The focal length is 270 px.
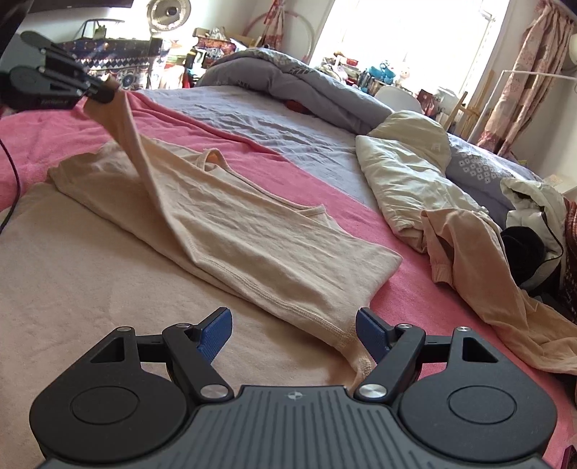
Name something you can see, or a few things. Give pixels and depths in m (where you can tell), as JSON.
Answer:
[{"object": "sleeve", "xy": [144, 152]}, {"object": "cream shirt", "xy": [252, 231], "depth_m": 0.256}, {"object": "pink blanket", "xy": [408, 296], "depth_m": 0.292}, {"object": "cream pillow", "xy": [408, 173], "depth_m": 0.503}, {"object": "grey duvet", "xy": [289, 83], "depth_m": 0.845}]

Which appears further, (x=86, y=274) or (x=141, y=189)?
(x=141, y=189)

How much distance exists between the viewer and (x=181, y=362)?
67 millimetres

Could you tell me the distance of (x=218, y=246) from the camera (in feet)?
0.721

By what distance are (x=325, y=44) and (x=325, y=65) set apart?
0.751ft

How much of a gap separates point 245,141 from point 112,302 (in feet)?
1.262

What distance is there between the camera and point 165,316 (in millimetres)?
156

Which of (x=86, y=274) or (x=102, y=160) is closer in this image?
(x=86, y=274)

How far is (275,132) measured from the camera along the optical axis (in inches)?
23.23

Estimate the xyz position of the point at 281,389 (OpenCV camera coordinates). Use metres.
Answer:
(-0.003, 0.033, 0.057)

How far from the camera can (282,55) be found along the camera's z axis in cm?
86.6

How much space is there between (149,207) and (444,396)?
0.826 feet

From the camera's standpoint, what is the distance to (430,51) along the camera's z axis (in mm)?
2019

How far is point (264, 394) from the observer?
55 millimetres

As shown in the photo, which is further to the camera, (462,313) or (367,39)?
(367,39)

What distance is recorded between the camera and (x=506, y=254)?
0.349 m

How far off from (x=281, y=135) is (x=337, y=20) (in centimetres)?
238.0

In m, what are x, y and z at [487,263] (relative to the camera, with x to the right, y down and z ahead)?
(0.270, 0.020, 0.309)
